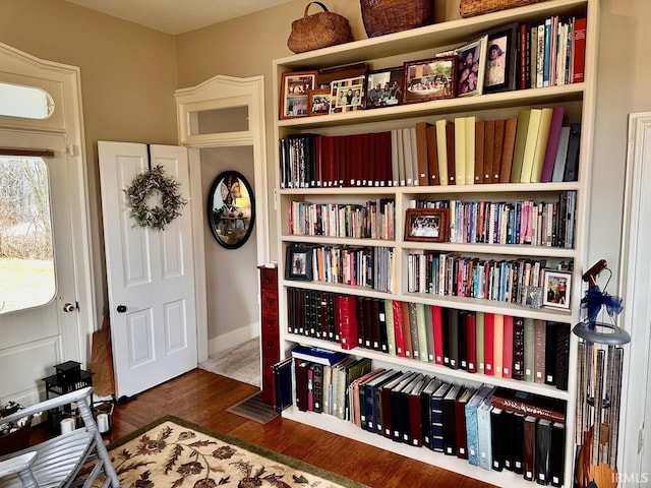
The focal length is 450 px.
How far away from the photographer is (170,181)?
12.3ft

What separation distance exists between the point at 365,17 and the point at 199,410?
114 inches

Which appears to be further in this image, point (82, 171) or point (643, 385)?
point (82, 171)

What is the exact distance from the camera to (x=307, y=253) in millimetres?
3010

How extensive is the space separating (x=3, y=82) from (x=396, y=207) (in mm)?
2589

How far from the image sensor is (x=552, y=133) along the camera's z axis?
214 cm

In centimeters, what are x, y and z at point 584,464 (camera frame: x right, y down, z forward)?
(118, 100, 206)

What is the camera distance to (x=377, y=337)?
109 inches

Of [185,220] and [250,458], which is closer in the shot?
[250,458]

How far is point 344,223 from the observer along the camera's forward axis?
288cm

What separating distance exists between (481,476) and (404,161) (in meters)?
1.81

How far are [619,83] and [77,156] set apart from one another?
11.1ft

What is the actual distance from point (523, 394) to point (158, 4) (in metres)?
3.50

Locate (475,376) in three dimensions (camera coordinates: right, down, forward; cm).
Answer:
(81, 71, 243)

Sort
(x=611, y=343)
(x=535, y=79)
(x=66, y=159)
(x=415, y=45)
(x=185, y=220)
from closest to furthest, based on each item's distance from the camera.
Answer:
(x=611, y=343), (x=535, y=79), (x=415, y=45), (x=66, y=159), (x=185, y=220)

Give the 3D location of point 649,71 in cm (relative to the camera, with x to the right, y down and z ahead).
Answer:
(150, -80, 209)

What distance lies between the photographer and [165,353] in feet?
12.6

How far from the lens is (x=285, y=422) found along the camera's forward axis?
3191mm

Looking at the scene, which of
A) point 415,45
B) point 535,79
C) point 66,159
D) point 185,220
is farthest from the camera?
point 185,220

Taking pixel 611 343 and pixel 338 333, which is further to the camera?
pixel 338 333

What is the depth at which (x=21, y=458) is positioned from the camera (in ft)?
5.70

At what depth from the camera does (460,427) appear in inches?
97.3

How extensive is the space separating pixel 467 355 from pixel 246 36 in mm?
2783
